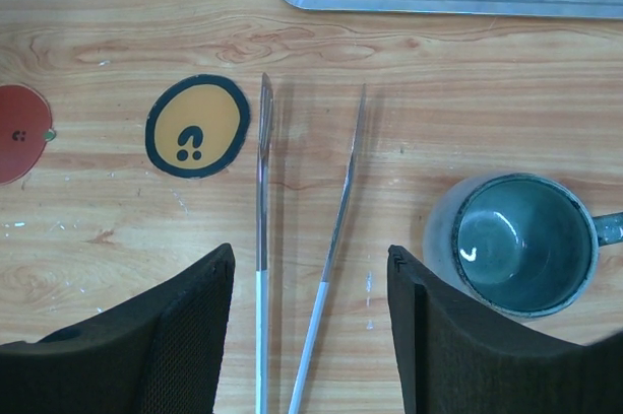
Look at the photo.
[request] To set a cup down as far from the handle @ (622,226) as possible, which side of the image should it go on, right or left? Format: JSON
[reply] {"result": "left"}
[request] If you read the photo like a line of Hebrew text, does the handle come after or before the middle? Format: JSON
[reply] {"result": "before"}
